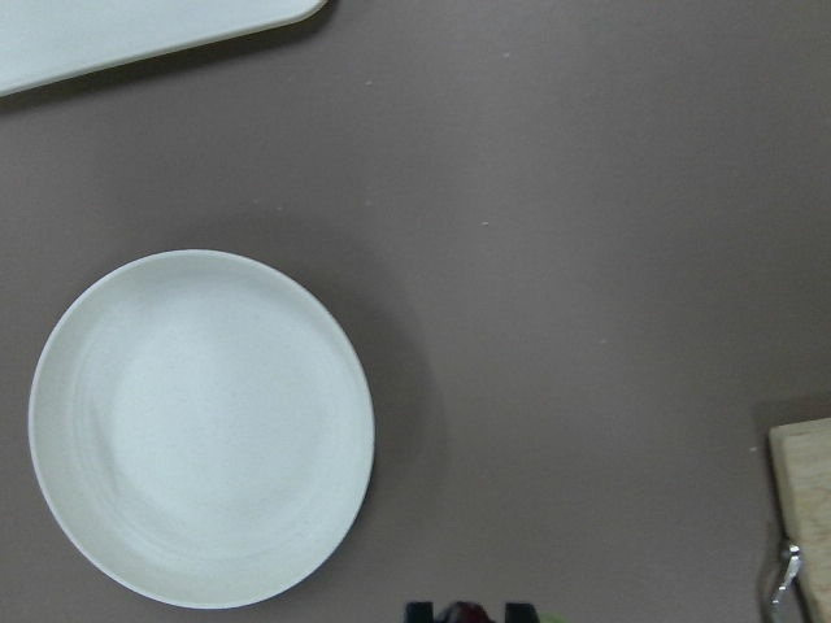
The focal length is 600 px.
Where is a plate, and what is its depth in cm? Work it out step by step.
Pixel: (203, 427)
Opposite edges: (27, 430), (374, 430)
Size in pixels = 374 - 27 = 347 px
Actual size ≈ 20.4 cm
Depth = focal length · actual size / size in pixels = 600 · 20.4 / 347 = 35.3 cm
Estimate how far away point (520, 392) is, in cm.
33.9
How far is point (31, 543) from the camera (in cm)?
37.2
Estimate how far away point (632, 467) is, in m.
0.33
